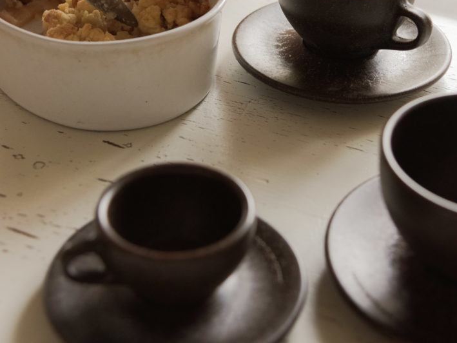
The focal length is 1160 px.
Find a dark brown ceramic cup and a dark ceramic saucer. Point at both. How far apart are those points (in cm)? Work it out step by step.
Dark brown ceramic cup: at (168, 233), depth: about 56.9 cm
Dark ceramic saucer: at (183, 330), depth: about 54.1 cm
Gap in the image plane: about 4.2 cm
Depth gap = 56.9 - 54.1 = 2.8 cm
Distance = sqrt(gap in the image plane^2 + depth gap^2) = sqrt(4.2^2 + 2.8^2) = 5.0 cm
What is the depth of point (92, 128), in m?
0.704
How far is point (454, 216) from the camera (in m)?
0.527
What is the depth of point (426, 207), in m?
0.533
